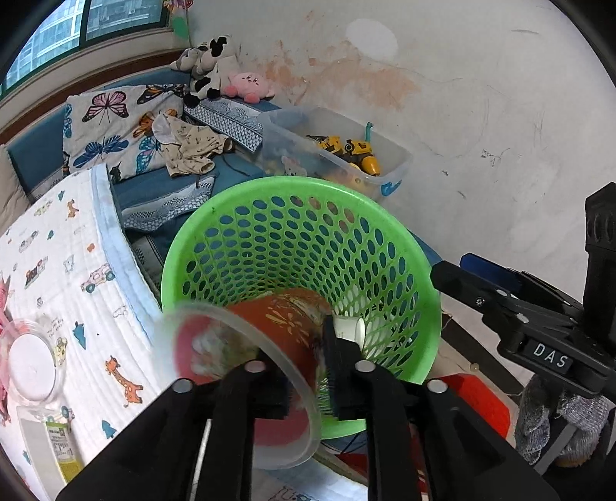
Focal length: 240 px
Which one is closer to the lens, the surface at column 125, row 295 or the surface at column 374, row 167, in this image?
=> The surface at column 125, row 295
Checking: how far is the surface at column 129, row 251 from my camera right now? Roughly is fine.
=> 22 cm
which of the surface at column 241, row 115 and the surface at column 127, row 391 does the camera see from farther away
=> The surface at column 241, row 115
